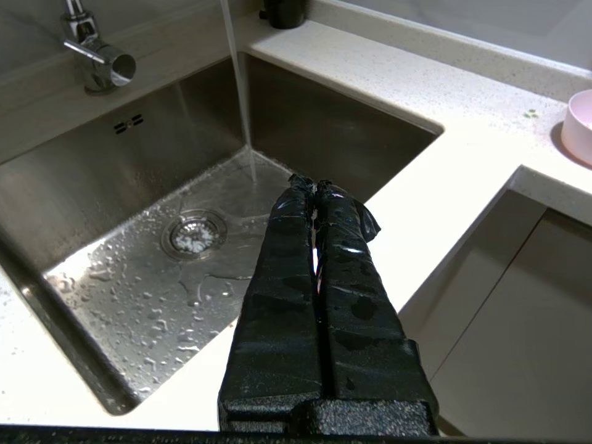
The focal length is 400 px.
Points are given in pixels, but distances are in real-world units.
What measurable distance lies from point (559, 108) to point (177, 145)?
0.589 metres

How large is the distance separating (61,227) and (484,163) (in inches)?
23.81

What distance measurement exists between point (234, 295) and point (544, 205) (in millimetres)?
429

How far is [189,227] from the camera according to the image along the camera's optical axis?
0.697 metres

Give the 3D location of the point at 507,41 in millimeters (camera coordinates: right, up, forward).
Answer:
(306, 263, 601)

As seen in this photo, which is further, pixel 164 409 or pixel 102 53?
pixel 102 53

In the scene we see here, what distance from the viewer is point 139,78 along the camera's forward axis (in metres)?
0.636

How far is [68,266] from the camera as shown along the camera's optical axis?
625mm

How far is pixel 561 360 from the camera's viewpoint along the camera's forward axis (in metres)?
0.632

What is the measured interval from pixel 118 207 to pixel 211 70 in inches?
11.21

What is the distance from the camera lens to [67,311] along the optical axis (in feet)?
1.852

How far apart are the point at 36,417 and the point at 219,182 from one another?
1.787ft

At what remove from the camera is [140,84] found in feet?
2.053

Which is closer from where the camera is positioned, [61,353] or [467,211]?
[61,353]

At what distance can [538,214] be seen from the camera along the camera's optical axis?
1.683 feet

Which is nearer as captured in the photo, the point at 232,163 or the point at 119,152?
the point at 119,152

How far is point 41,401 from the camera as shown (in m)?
0.291

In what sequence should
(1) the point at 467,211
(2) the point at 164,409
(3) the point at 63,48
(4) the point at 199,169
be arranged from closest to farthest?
1. (2) the point at 164,409
2. (1) the point at 467,211
3. (3) the point at 63,48
4. (4) the point at 199,169

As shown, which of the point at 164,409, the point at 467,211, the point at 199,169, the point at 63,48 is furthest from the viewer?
the point at 199,169

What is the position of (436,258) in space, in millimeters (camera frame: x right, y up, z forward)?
(132, -35, 387)

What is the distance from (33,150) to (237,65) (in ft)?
1.217

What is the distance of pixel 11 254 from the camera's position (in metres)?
0.544

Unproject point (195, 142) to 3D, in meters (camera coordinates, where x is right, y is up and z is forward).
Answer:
(-0.186, 0.147, 0.737)
